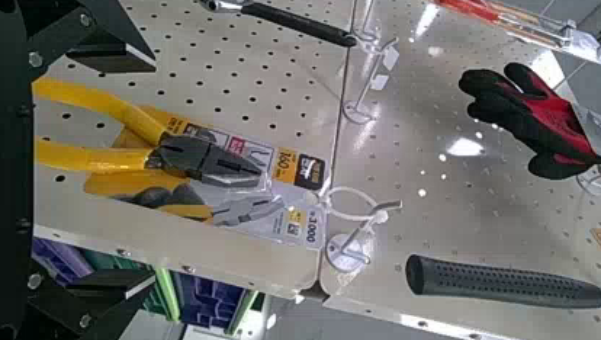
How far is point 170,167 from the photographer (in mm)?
176

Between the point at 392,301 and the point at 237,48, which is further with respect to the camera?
the point at 237,48

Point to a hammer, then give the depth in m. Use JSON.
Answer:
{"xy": [501, 279], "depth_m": 0.198}

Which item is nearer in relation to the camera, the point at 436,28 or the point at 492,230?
the point at 492,230

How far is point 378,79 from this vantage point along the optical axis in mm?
322

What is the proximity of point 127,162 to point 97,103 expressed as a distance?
4.8 cm

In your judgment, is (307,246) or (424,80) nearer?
(307,246)

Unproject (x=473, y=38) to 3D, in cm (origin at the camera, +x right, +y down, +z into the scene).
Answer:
(30.8, -23.4, 55.3)

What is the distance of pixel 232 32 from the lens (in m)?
0.395

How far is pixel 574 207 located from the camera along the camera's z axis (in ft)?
1.216

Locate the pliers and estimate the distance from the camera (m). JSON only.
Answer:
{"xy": [196, 157], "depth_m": 0.181}

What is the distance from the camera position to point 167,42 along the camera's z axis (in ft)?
1.168

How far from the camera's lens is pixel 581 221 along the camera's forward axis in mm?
359

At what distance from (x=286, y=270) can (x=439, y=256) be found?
0.144 m

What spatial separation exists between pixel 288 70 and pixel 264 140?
115 millimetres

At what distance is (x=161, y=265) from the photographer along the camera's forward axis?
24.5cm

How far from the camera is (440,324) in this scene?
25.8 cm

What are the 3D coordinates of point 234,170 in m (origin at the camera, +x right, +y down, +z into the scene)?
(-0.039, 0.000, 0.184)

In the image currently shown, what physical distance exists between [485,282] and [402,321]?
0.315 feet
